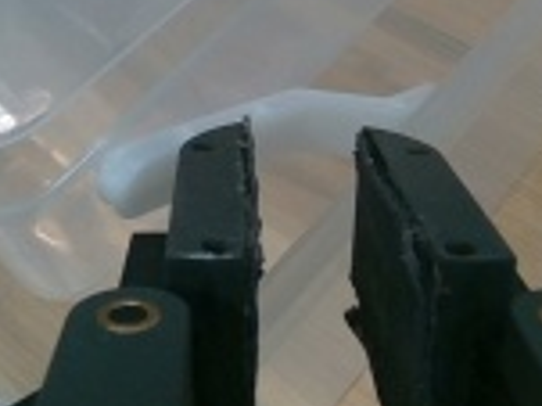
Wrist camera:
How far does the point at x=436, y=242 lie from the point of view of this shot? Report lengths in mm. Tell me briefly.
Seen from the camera, the point at x=436, y=242 lies at a depth of 78 millimeters.
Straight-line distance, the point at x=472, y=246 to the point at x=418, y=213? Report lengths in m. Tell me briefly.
The point at x=472, y=246 and the point at x=418, y=213 are 0.008 meters apart.
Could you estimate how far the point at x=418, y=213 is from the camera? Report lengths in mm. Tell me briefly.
The distance between the lens and the point at x=418, y=213 is 84 millimeters.
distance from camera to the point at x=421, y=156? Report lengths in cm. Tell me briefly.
The estimated depth of the point at x=421, y=156 from the camera is 9.9 centimeters.
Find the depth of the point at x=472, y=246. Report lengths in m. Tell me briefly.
The range from the camera to the point at x=472, y=246 is 0.078 meters.
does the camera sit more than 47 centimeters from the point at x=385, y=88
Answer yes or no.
no
